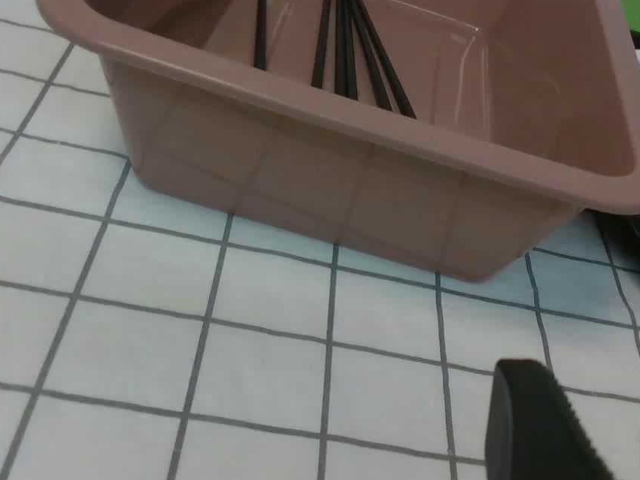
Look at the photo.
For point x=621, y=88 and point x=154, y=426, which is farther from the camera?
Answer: point x=621, y=88
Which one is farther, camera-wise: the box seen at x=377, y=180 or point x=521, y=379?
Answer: box seen at x=377, y=180
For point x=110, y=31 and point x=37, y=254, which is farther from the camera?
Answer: point x=37, y=254
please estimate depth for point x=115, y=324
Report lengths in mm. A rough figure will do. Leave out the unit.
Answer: 238
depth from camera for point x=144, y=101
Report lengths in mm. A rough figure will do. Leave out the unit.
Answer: 236
